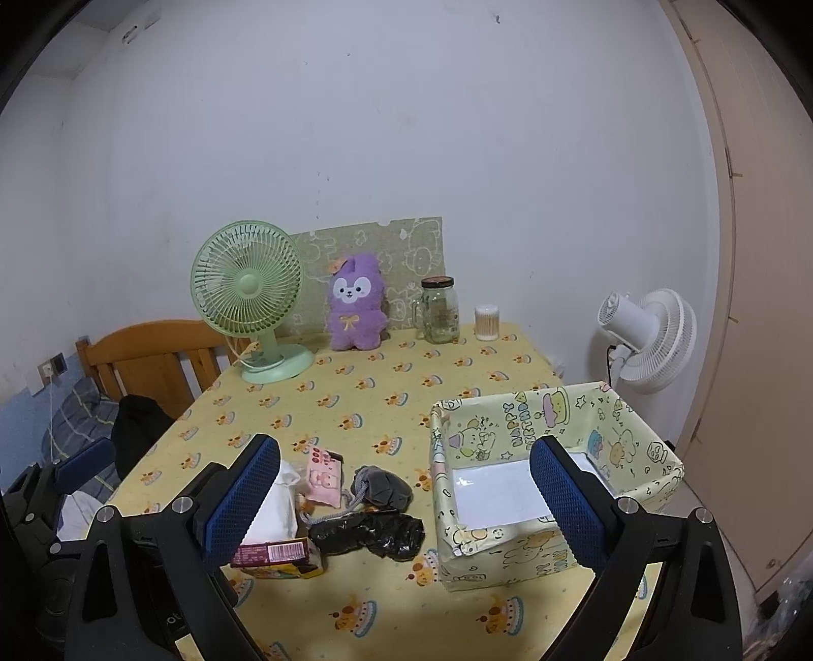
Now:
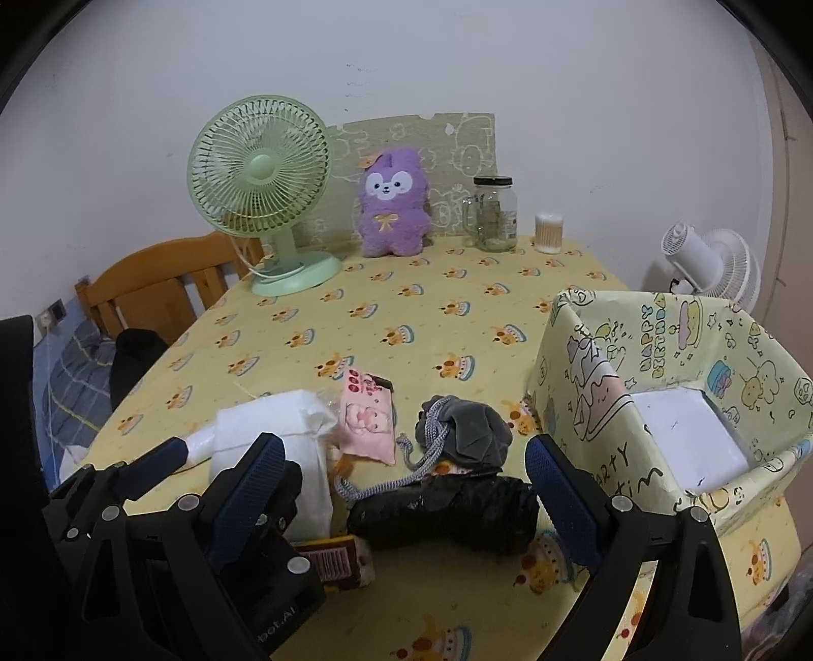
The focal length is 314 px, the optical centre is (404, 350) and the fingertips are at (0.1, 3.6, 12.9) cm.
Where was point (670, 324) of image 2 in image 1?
[535, 412]
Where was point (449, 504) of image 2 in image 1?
[361, 525]
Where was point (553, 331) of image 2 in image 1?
[430, 429]
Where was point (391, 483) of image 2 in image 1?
[332, 516]
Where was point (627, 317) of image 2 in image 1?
[491, 413]
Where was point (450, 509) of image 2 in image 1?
[362, 528]
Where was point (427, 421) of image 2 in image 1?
[356, 480]
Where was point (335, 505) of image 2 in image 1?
[300, 527]
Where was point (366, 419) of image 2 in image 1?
[322, 480]
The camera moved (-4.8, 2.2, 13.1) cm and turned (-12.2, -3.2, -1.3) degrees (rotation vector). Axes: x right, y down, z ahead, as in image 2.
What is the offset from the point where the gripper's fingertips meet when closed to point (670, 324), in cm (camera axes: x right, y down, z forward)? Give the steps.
Match in image 1: (535, 412)
Lens distortion: too large to triangulate
Estimated depth ~ 17.2 cm
Right of the camera ~ 20.1 cm
Down from the camera ~ -1.9 cm
Offset = (right, down, depth) - fingertips = (20.1, -1.9, 17.2) - (0.1, 3.6, 12.9) = (20.0, -5.5, 4.3) cm
If I closed now, would that point be between the fingertips? no
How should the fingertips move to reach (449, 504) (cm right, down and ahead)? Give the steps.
Match in image 1: (361, 525)
Lens distortion: too large to triangulate
Estimated depth ~ 13.8 cm
Right of the camera ~ 2.2 cm
Down from the camera ~ 7.4 cm
Offset = (right, down, depth) - fingertips = (2.2, 7.4, 13.8) - (0.1, 3.6, 12.9) = (2.1, 3.8, 0.9) cm
If I closed now, would that point be between the fingertips? no
